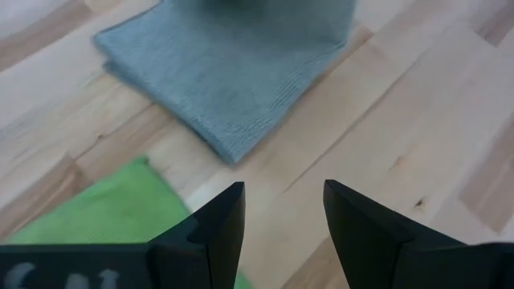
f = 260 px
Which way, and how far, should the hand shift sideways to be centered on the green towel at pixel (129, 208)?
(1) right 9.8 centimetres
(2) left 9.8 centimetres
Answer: 2
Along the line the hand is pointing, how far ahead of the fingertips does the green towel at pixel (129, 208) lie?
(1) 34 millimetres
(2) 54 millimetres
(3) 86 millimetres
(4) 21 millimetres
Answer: 2
